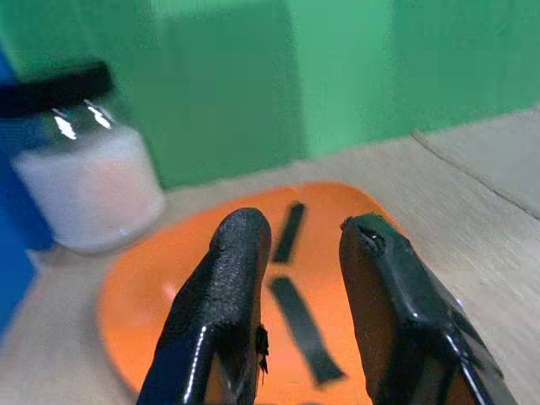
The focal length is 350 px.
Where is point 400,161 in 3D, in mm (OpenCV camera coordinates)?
(154, -48, 411)

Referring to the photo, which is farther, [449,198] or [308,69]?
[308,69]

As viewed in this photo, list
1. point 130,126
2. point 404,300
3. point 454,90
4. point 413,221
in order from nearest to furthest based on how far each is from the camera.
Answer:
point 404,300, point 413,221, point 130,126, point 454,90

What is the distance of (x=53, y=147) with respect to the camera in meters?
0.306

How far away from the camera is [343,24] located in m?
0.384

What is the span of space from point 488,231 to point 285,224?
6.77 inches

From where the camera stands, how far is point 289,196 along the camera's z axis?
361 mm

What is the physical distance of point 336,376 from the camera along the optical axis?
0.195 m

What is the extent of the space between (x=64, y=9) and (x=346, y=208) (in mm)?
332

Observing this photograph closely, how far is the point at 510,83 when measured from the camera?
1.484 feet

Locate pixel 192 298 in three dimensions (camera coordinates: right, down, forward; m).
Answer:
(-0.014, 0.018, 0.065)

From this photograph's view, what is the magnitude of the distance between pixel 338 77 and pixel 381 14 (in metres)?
0.080

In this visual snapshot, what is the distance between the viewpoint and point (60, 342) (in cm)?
26.2

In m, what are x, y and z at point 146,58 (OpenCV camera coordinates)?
(-0.130, -0.152, 0.370)

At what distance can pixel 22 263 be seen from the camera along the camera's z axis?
1.063 ft

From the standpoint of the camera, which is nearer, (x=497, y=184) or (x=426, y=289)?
(x=426, y=289)

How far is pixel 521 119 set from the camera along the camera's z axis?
46.1 centimetres

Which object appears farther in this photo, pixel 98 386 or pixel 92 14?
pixel 92 14

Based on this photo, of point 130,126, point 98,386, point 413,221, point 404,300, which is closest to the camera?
point 404,300

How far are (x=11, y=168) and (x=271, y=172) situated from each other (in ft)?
0.882

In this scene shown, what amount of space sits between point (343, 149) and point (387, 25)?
0.151m

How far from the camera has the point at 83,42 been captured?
0.355 m

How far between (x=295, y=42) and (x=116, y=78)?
198 mm
